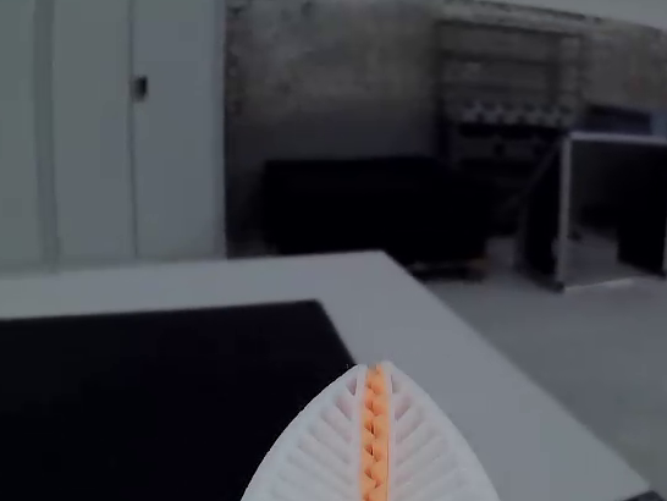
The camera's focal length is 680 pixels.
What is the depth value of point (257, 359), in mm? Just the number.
739
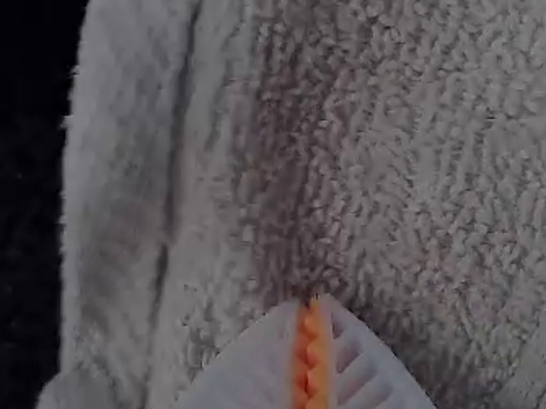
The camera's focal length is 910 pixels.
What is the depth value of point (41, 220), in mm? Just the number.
182
